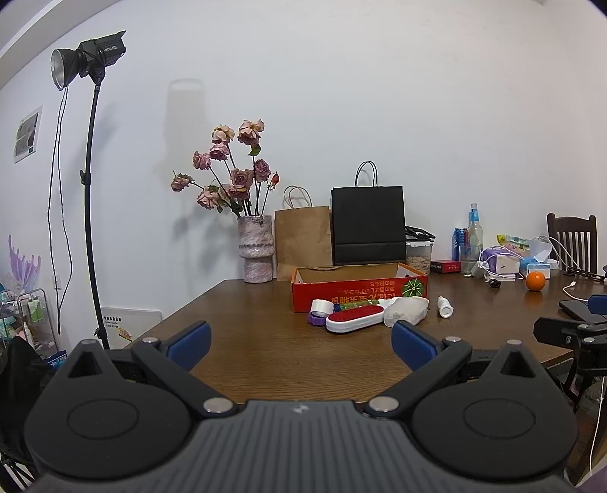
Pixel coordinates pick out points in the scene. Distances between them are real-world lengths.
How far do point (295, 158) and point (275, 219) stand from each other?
0.840ft

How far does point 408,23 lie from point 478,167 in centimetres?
78.4

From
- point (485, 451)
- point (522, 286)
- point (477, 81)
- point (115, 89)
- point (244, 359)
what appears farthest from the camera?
point (115, 89)

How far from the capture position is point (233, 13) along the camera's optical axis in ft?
3.311

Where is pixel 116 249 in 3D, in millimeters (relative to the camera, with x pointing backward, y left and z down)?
(-1172, 909, -14)

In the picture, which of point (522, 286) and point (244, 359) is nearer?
point (244, 359)

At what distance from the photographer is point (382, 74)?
100.8 cm

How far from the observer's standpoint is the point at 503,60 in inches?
36.70

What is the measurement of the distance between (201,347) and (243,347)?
37.4 centimetres

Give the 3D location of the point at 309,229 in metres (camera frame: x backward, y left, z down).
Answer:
(-1.036, -0.027, -0.086)

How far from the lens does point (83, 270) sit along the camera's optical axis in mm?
1195

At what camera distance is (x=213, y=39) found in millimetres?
1033

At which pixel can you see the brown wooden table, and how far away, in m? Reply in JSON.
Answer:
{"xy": [265, 341], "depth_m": 0.500}

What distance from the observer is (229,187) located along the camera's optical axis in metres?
0.918

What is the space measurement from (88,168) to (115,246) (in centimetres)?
49.5

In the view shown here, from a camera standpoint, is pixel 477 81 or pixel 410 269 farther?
pixel 477 81

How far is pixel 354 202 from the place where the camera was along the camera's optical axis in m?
0.975

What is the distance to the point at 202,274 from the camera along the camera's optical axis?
1.156m
